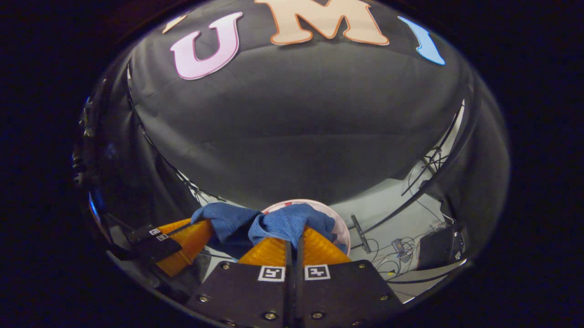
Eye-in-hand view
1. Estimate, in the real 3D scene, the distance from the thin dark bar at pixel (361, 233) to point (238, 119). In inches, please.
roughly 37.8 inches
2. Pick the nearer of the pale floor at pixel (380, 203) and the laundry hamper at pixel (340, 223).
The closer one is the laundry hamper.
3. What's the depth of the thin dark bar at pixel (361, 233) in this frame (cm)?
Close to 77.3 centimetres.
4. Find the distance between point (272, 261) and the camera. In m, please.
Its depth is about 0.080 metres.
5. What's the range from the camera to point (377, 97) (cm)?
It's 33.5 centimetres away.
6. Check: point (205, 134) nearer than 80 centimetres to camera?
Yes.
